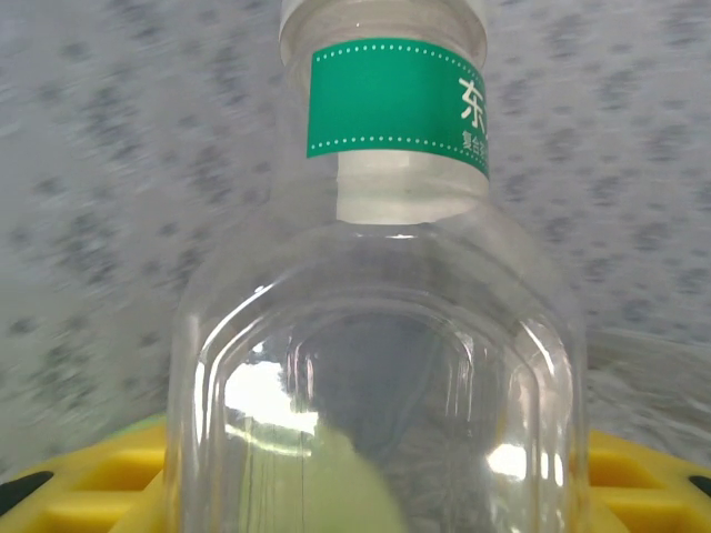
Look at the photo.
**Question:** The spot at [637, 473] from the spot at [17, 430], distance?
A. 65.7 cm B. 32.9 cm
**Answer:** B

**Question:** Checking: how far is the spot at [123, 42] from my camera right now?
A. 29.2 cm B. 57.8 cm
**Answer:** A

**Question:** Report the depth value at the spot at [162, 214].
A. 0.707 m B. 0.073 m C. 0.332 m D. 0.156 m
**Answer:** C

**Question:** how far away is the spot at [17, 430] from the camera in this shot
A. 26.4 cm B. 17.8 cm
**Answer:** A

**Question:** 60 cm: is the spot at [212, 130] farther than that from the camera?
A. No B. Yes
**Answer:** A

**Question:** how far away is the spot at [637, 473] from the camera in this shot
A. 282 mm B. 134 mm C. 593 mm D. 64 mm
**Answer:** D

